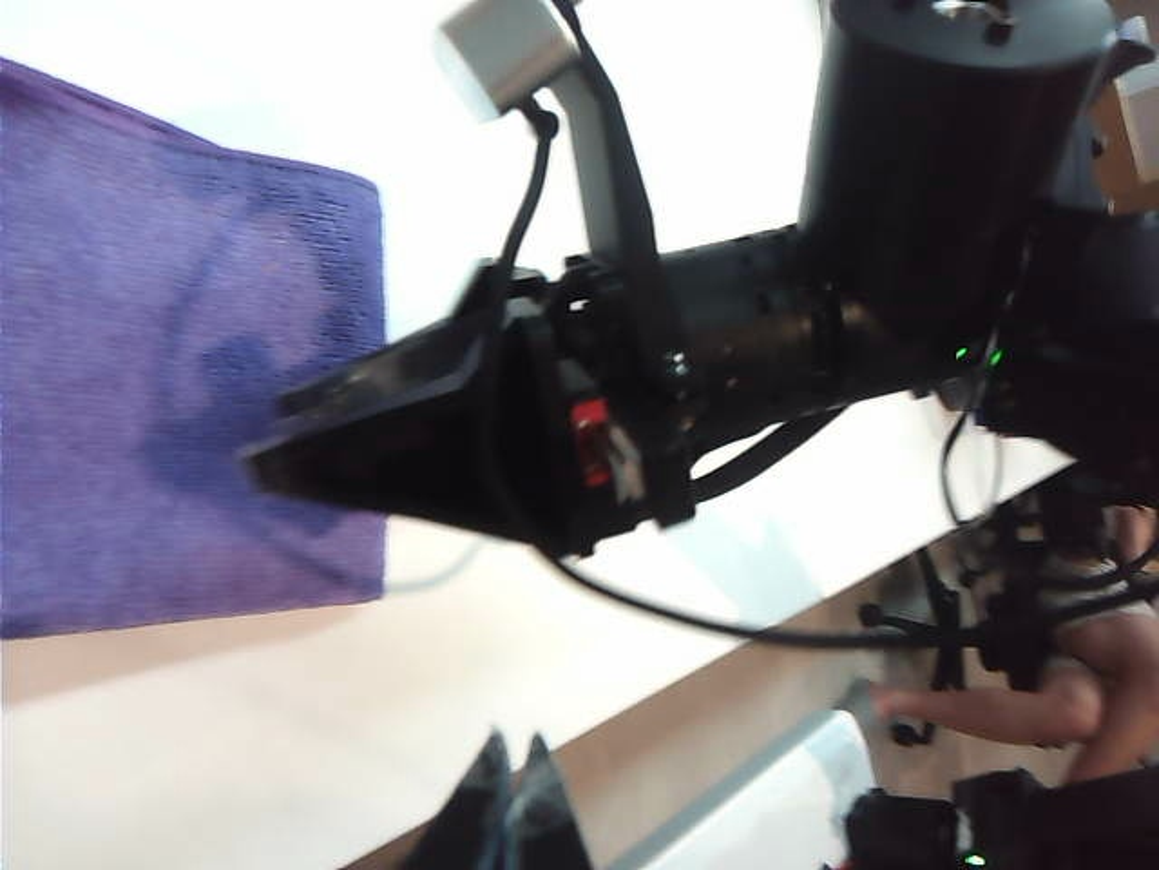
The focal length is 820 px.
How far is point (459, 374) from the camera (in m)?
0.199
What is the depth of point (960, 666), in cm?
279.1
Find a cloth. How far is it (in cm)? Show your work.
Pixel: (172, 363)
Endpoints: (192, 135), (192, 618)
Apparent size = 618 - 135 = 483 px
Real size ≈ 15.3 cm
Distance from the camera = focal length * real size / apparent size = 820 * 15.3 / 483 = 26.0 cm
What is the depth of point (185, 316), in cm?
25.4
